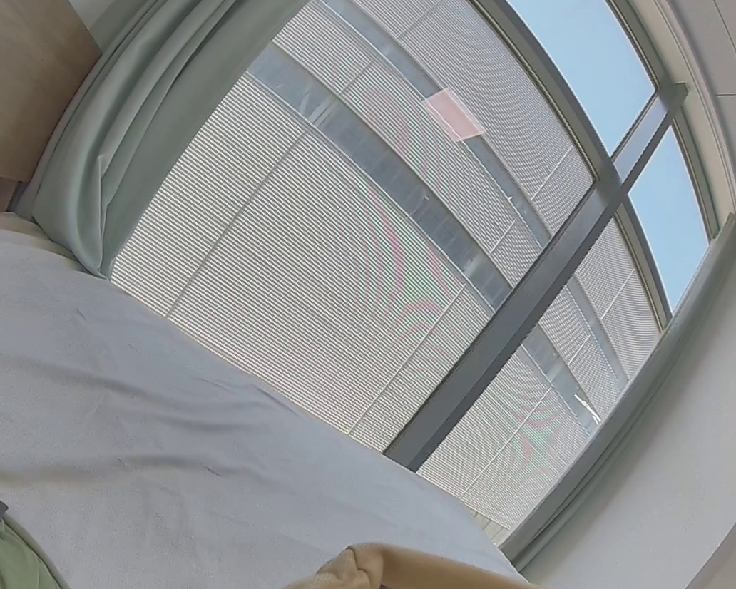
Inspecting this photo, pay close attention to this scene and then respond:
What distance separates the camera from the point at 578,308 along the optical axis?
5.458ft

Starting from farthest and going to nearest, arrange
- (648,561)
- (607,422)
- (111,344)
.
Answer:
(607,422)
(648,561)
(111,344)

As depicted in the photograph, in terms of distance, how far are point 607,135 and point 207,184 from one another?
1843 mm

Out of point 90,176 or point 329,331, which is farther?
point 329,331

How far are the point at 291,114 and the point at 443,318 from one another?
0.915 metres

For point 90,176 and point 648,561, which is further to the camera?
point 648,561

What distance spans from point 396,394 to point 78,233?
47.88 inches

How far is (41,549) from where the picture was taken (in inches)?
6.37

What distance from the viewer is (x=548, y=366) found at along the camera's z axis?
1.631 metres

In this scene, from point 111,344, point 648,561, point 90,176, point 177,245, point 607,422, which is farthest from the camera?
point 607,422

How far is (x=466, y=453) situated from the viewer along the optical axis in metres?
1.519

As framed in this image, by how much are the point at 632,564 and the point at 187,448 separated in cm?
207.0

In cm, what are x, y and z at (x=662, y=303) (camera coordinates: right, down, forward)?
(177.4, -4.5, 193.6)

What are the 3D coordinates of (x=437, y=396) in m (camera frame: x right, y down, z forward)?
(0.297, 0.419, 1.499)

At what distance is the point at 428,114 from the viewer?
1.314 metres

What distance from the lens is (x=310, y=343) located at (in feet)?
4.148

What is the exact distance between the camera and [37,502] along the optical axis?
210 mm

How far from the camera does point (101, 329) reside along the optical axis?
59.8 cm

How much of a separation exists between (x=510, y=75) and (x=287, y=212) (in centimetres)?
109.1

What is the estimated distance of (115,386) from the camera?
0.469 m

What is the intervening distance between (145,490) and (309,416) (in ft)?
2.553

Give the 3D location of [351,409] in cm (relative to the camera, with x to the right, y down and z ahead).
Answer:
(-6.3, 43.9, 137.6)

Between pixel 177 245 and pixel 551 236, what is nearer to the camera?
pixel 177 245
